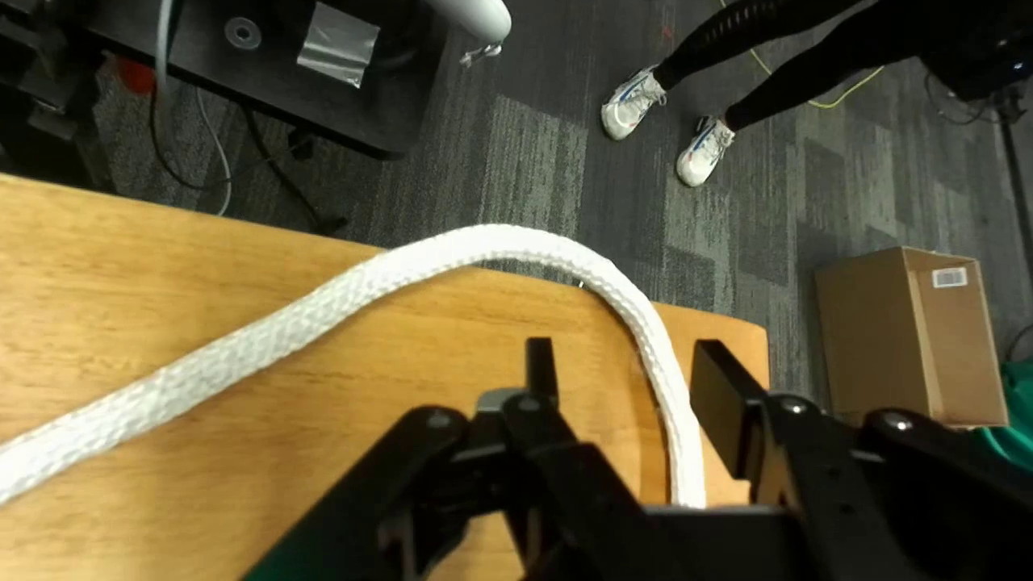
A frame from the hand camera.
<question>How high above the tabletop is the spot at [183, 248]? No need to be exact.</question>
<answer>~0 millimeters</answer>
